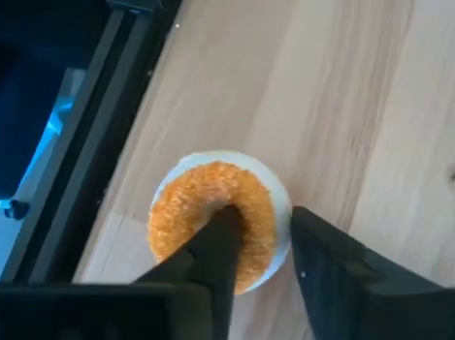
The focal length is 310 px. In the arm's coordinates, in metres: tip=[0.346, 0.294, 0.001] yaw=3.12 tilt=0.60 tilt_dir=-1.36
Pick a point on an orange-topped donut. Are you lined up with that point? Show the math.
Orange-topped donut: pixel (181, 205)
Where the gripper would land, going straight down: (267, 227)
Offset right in the image ≈ -0.026 m
Offset up in the image ≈ 0.006 m
Image right, in the arm's axes = (cos(yaw), sin(yaw)) = (cos(3.12), sin(3.12)) = (-1.000, 0.022)
Image up, in the arm's axes = (-sin(yaw), cos(yaw)) = (-0.022, -1.000)
Move = offset right × image right + offset up × image up = -0.026 × (-1.000, 0.022) + 0.006 × (-0.022, -1.000) = (0.026, -0.007) m
New position = tip + move = (0.346, 0.294) + (0.026, -0.007) = (0.372, 0.287) m
Length of the move = √(0.026² + (-0.007)²) = 0.027 m
Lined up (within 0.02 m)? 0.027 ≥ 0.02, so no
